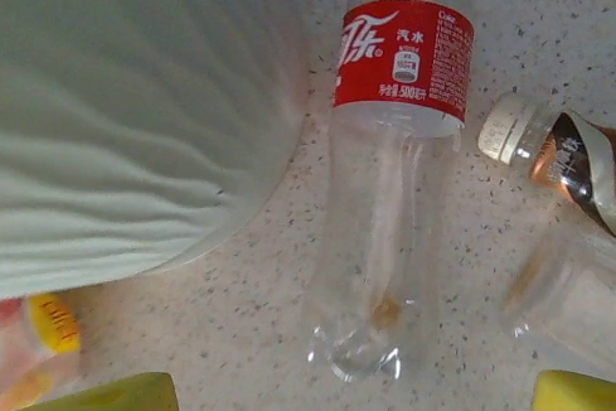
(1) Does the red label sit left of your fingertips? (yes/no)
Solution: no
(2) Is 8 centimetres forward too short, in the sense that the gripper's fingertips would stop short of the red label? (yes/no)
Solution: yes
